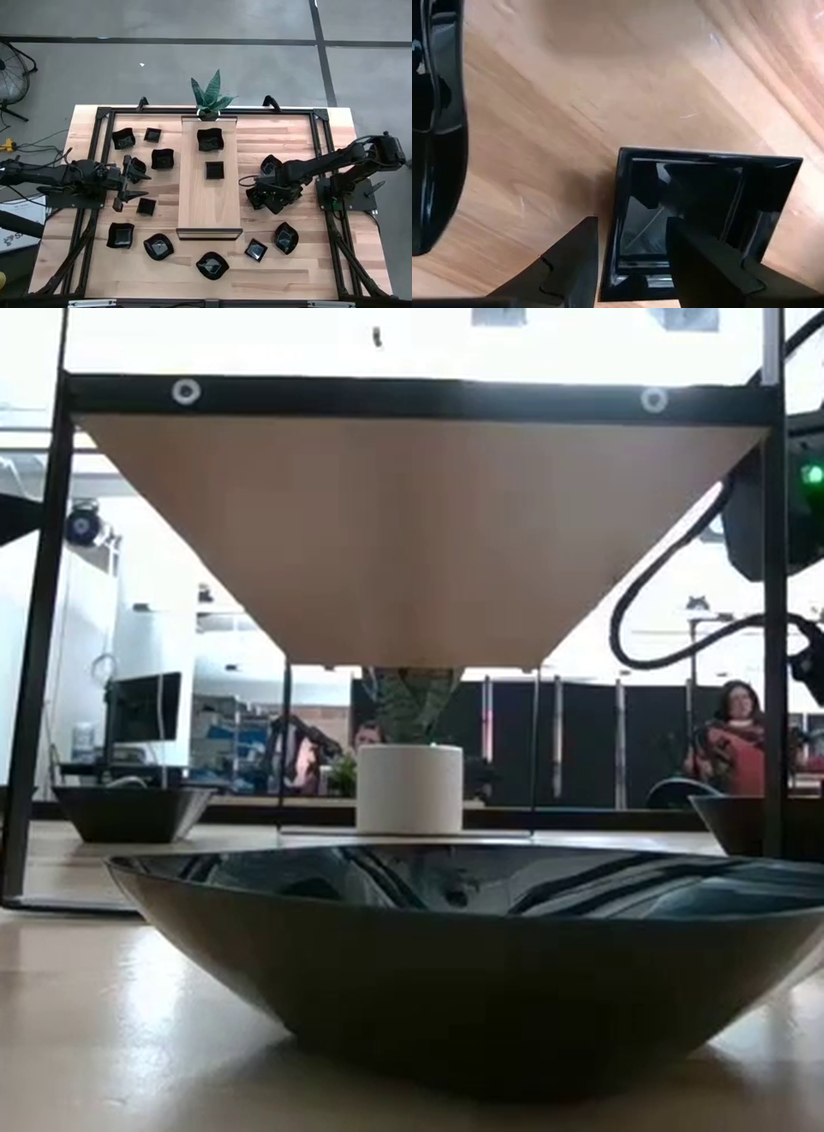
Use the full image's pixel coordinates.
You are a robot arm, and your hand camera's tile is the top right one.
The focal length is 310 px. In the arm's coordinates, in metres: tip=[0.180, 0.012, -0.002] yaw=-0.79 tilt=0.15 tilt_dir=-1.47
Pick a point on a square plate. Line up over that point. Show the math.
Square plate: at (717, 208)
Where the gripper would land: (628, 211)
Offset right in the picture ≈ 0.037 m
Offset up in the picture ≈ -0.002 m
Picture right, in the arm's axes = (cos(yaw), sin(yaw)) = (cos(-0.79), sin(-0.79)) = (0.704, -0.710)
Picture up, in the arm's axes = (-sin(yaw), cos(yaw)) = (0.710, 0.704)
Move = offset right * picture right + offset up * picture up = 0.037 * (0.704, -0.710) + (-0.002) * (0.710, 0.704) = (0.025, -0.028) m
New position = tip + move = (0.180, 0.012) + (0.025, -0.028) = (0.205, -0.016) m
Distance to move = sqrt(0.025^2 + (-0.028)^2) = 0.038 m
Already lined up (within 0.02 m)? 0.038 >= 0.02, so no
